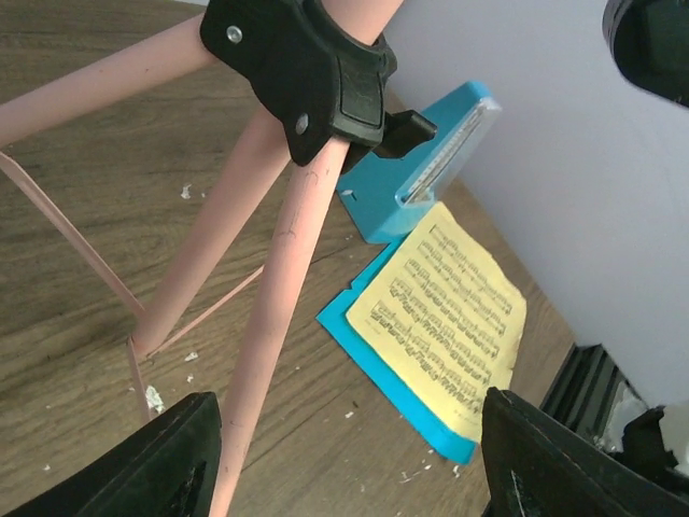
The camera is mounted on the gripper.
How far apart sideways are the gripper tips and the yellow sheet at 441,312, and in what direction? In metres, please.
right by 0.115 m
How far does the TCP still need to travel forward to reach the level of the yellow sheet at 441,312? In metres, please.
0.378 m
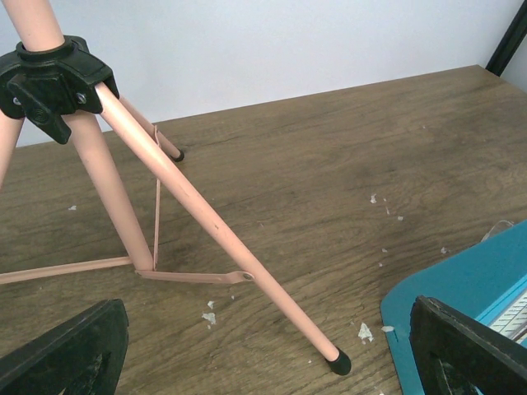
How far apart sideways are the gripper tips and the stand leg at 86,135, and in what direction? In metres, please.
left by 0.114 m
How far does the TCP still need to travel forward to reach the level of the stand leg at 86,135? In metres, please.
0.127 m
